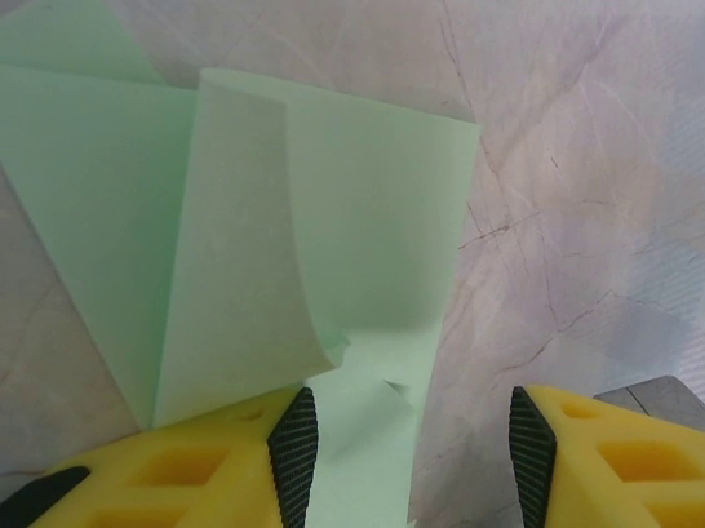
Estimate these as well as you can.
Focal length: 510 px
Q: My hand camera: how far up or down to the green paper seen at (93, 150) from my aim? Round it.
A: up by 5 cm
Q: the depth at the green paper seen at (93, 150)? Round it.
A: 6 cm
